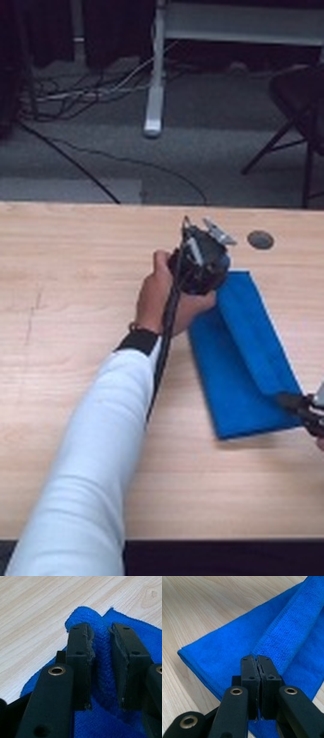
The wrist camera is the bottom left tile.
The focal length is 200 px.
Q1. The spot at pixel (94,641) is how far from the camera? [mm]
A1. 110mm.

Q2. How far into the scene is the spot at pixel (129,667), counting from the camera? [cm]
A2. 8.3cm.

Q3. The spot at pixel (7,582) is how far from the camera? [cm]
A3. 25.3cm.

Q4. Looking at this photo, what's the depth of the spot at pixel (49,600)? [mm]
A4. 230mm.

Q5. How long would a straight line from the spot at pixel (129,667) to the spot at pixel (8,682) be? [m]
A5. 0.139m.

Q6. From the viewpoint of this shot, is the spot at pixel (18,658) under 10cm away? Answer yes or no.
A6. No.

